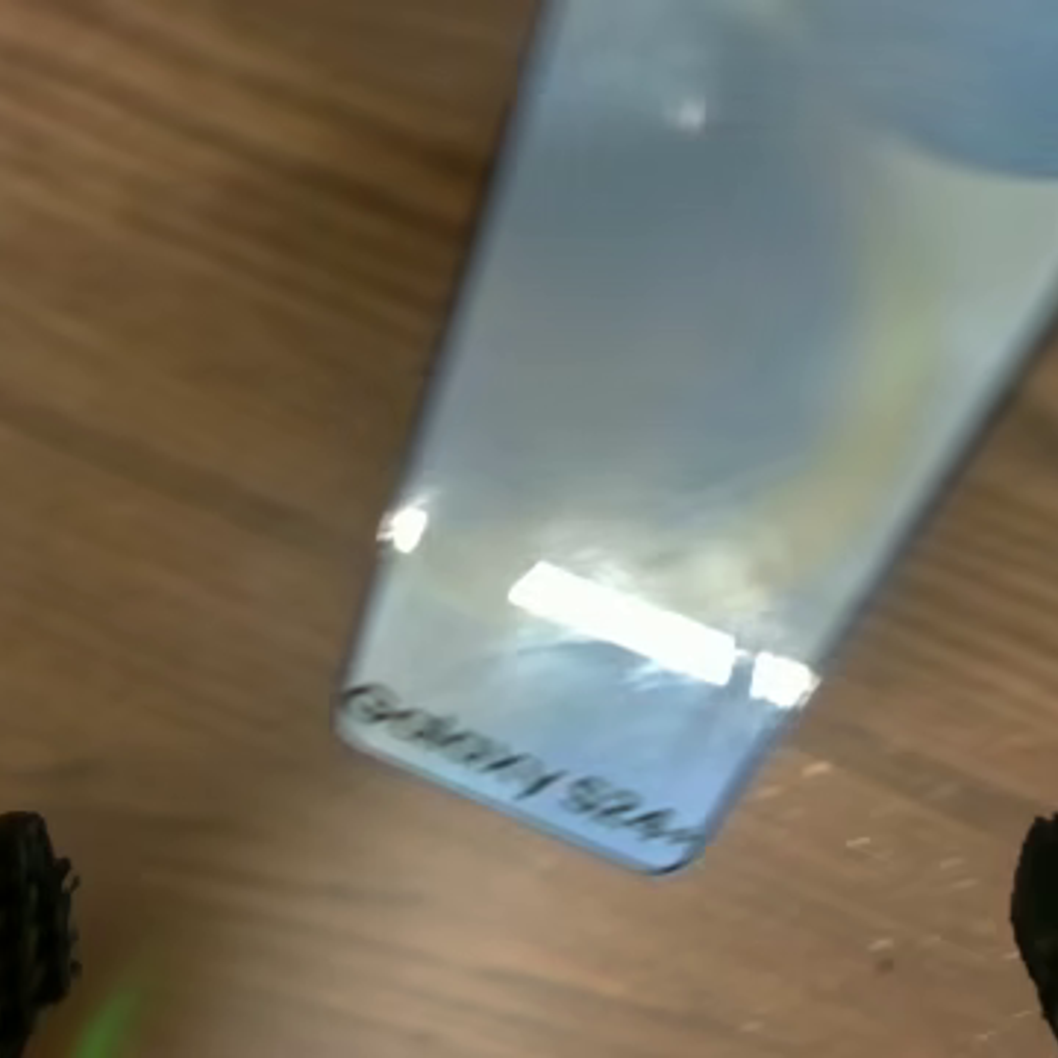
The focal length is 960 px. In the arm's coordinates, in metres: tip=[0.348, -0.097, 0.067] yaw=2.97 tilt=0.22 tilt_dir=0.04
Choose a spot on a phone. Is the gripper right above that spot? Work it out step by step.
Phone: at (821, 186)
Going straight down, the gripper lands at: (608, 527)
Gap right in the image ≈ 0.025 m
Gap up in the image ≈ 0.055 m
Image right, in the arm's axes = (cos(yaw), sin(yaw)) = (cos(2.97), sin(2.97)) = (-0.985, 0.171)
Image up, in the arm's axes = (-sin(yaw), cos(yaw)) = (-0.171, -0.985)
Move = gap right × image right + gap up × image up = 0.025 × (-0.985, 0.171) + 0.055 × (-0.171, -0.985) = (-0.034, -0.050) m
Goal = tip + move = (0.348, -0.097) + (-0.034, -0.050) = (0.314, -0.147) m
Length of the move = √((-0.034)² + (-0.050)²) = 0.060 m
Lined up (within 0.02 m)? 0.060 ≥ 0.02, so no
